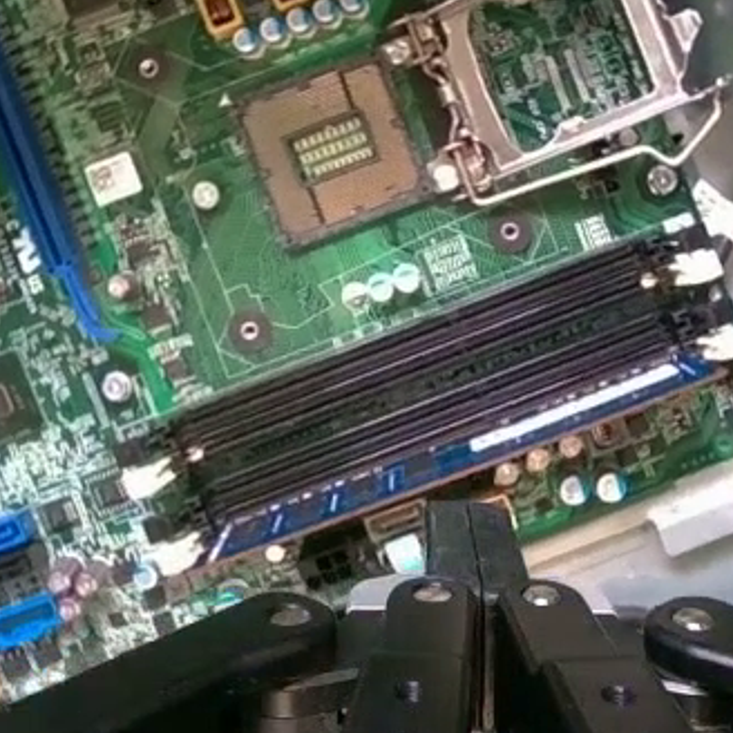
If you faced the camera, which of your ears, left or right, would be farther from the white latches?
Right.

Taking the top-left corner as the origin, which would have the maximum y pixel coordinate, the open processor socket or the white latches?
The white latches.

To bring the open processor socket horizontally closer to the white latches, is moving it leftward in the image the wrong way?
Yes.

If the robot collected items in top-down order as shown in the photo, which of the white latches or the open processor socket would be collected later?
The white latches.

